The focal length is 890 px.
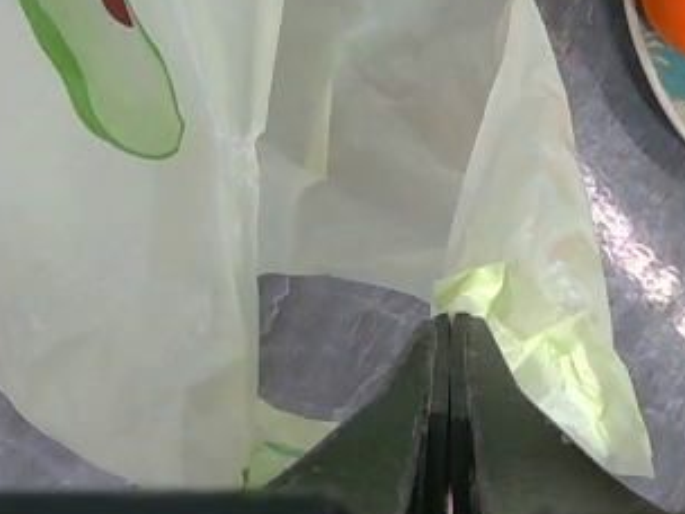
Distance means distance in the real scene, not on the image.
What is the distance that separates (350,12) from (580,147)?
0.115 metres

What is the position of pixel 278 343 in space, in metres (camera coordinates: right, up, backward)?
(-0.024, -0.033, -0.351)

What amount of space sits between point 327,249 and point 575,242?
0.169m

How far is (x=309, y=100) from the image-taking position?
31.0cm

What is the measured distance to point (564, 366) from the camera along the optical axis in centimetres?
15.9

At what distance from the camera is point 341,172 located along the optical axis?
320 millimetres

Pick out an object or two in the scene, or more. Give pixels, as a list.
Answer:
- plastic bag (181,21)

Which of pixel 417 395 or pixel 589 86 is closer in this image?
pixel 417 395

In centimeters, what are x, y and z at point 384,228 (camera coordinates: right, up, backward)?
(1.6, 1.1, -32.8)

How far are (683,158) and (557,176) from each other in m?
0.213

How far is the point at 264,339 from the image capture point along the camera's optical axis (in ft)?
1.149

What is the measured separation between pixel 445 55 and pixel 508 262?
162 millimetres

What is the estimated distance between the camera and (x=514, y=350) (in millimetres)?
154

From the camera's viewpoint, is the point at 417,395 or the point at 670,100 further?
the point at 670,100

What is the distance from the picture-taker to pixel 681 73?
1.105 ft

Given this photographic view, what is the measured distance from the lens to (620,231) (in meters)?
0.364

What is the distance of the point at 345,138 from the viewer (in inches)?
12.40
